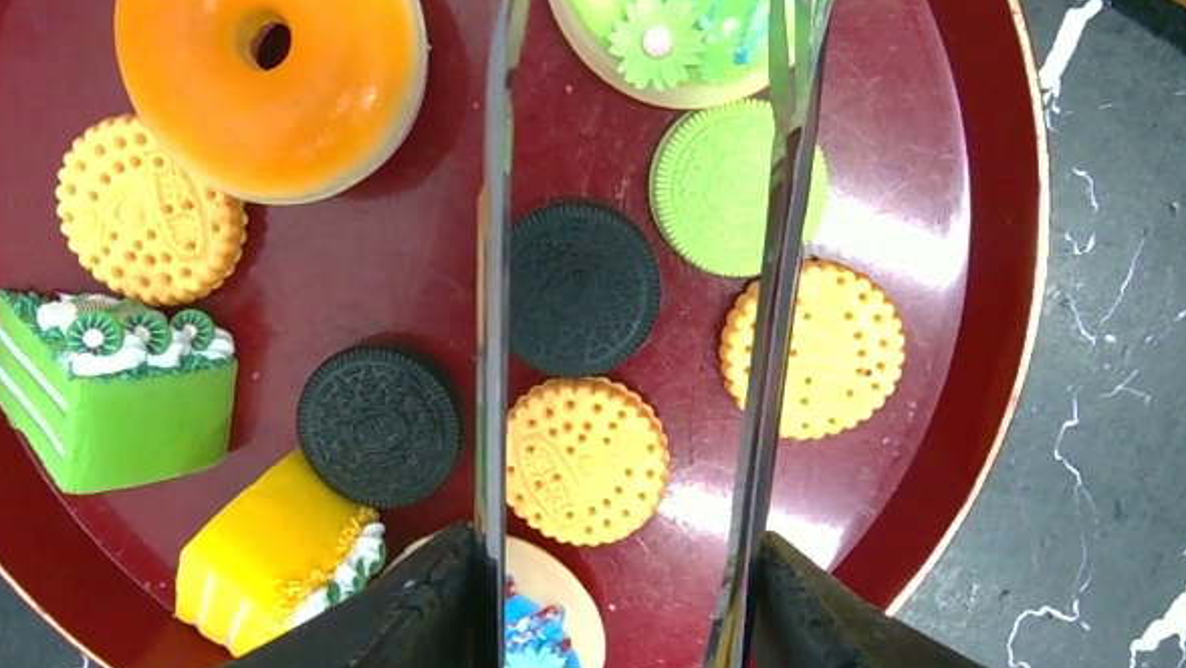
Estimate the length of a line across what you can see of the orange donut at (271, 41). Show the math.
Real size ≈ 6.7 cm
Edges: (122, 76), (426, 76)
Size in the image = 426 - 122 = 304 px
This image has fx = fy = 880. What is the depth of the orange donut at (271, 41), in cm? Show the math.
Depth = focal length × real size / size in the image = 880 × 6.7 / 304 = 19.4 cm
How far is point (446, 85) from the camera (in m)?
0.22
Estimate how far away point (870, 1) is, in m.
0.21
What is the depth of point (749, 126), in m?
0.21
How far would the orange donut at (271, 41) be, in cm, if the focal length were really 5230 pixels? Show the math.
Depth = focal length × real size / size in the image = 5230 × 6.7 / 304 = 115.3 cm
